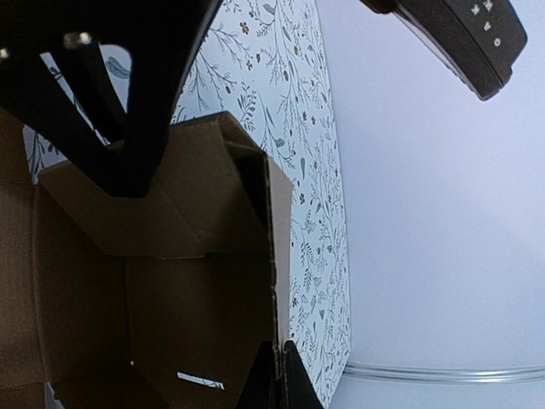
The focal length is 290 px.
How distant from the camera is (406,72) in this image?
1.628 ft

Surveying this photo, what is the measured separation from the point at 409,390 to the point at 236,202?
30.92 inches

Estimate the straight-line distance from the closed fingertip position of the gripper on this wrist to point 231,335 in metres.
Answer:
0.048

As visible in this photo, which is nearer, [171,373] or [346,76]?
[171,373]

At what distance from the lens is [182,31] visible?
0.044m

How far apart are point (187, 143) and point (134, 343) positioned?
144mm

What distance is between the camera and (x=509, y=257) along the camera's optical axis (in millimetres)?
479

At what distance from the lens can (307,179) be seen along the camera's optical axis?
1.395 ft

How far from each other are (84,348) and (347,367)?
77.0cm

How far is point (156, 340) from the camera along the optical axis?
0.491ft

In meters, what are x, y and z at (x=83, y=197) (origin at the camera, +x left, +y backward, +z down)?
(0.083, -0.109, -0.002)

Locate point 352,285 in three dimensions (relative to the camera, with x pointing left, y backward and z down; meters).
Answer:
(-0.190, -0.661, 0.197)

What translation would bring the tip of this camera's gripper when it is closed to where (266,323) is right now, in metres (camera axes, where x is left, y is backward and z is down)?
(0.005, -0.033, 0.003)

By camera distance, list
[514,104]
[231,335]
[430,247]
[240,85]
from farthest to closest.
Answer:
[430,247] → [514,104] → [240,85] → [231,335]

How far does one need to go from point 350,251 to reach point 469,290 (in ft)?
0.995

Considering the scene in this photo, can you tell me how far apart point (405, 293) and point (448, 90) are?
453 millimetres

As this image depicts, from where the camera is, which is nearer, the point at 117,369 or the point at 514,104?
the point at 117,369

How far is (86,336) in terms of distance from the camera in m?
0.123

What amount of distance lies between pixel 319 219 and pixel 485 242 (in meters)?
0.382

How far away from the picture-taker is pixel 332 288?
1.750ft

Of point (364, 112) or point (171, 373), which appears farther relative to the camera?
point (364, 112)

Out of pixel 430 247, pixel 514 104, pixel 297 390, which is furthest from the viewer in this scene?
pixel 430 247

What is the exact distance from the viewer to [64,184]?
0.341ft

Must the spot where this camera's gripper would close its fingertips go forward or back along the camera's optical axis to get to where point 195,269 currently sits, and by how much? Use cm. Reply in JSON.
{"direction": "forward", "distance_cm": 5.2}

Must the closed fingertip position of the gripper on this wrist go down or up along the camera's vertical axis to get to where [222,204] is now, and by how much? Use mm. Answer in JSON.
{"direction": "up", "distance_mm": 52}

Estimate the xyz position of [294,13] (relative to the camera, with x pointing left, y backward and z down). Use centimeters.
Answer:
(-3.4, -41.1, -31.4)

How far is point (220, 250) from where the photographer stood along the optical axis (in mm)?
137
